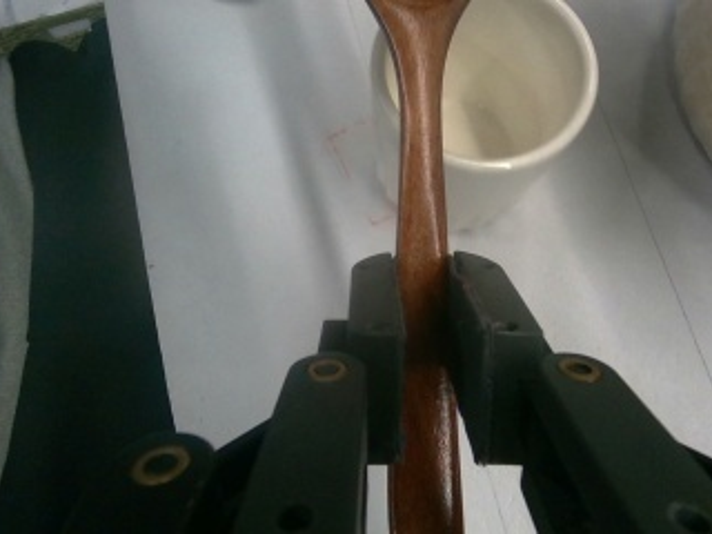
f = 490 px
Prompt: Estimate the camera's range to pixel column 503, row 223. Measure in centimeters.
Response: 19.4

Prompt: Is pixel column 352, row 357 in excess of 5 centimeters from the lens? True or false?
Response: true

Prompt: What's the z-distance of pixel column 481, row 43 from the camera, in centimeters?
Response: 16.1

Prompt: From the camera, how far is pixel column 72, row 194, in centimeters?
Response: 27.0

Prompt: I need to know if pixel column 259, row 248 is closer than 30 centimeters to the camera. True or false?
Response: true

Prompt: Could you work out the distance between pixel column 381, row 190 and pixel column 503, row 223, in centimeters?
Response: 5.2

